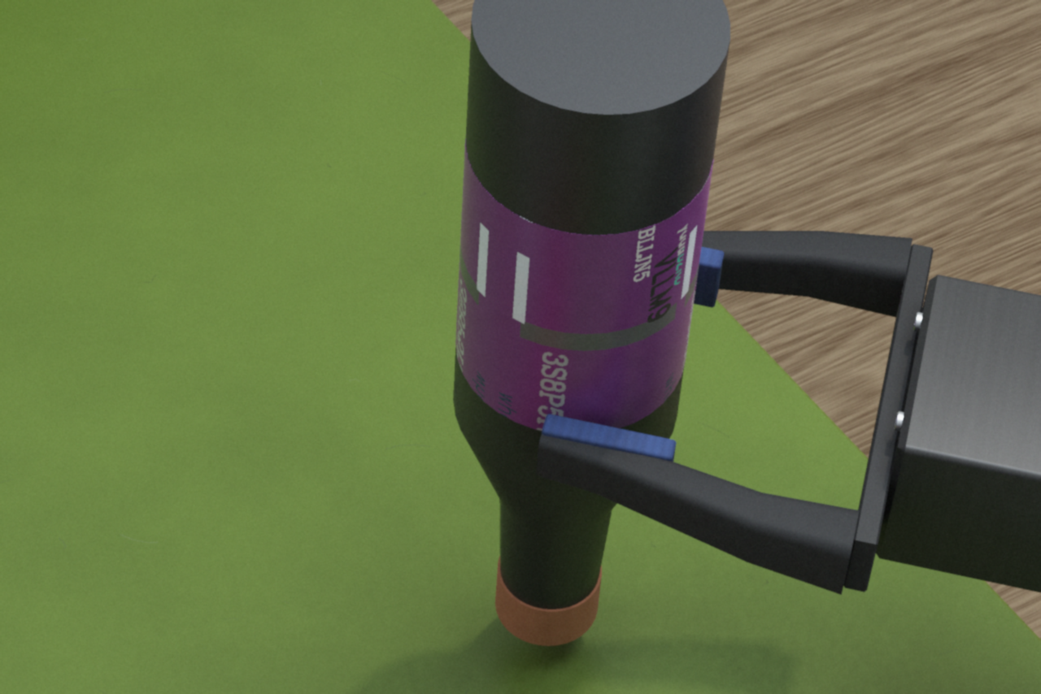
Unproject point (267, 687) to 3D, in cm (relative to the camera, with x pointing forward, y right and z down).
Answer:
(85.0, -7.3, 9.9)

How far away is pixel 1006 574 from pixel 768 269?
0.340 feet

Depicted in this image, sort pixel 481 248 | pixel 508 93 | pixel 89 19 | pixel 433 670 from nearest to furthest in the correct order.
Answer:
1. pixel 508 93
2. pixel 481 248
3. pixel 433 670
4. pixel 89 19

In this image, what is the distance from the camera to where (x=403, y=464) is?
2.998 ft

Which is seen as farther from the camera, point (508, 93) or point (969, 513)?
point (969, 513)

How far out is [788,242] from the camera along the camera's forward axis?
780 mm

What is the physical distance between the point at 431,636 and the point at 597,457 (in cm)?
15.1

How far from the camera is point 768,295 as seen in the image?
1.925 meters

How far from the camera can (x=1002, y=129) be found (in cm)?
204.3

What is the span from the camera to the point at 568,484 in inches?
29.18

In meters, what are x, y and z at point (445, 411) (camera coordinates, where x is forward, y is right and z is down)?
(0.930, -0.024, 0.021)

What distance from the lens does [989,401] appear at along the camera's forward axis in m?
0.728

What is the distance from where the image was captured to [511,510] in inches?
31.31

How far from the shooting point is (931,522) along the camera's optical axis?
28.96 inches

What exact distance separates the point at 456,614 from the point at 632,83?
0.252 metres

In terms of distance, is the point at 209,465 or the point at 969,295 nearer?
the point at 969,295

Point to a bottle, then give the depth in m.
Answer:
(577, 260), 0.694 m

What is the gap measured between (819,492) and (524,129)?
26.9 cm
